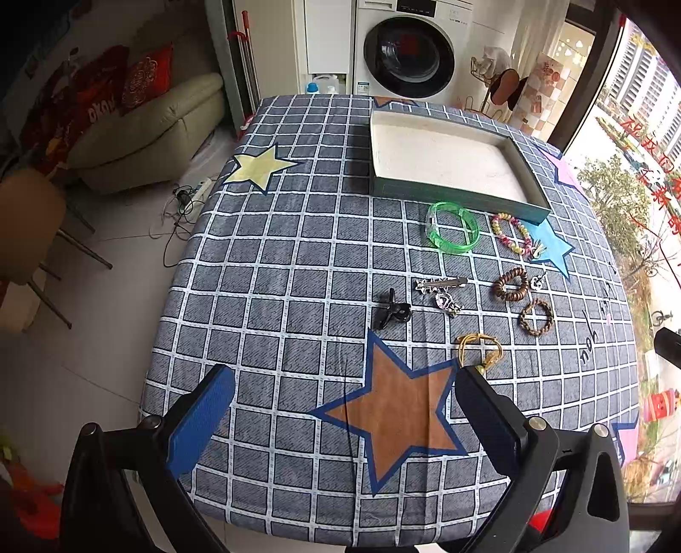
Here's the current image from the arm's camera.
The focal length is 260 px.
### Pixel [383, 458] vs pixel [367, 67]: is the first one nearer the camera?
Yes.

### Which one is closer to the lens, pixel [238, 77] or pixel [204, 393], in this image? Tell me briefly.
Pixel [204, 393], I think.

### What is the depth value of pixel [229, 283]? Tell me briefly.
Pixel [229, 283] sits about 27.9 cm away.

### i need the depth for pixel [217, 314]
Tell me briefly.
26.3 cm.

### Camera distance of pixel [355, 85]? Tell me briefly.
Maybe 117.4 cm.

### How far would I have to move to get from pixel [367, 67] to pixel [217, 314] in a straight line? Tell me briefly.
I'd say 149.8 cm.

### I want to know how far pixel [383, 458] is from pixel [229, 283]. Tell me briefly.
roughly 24.5 cm

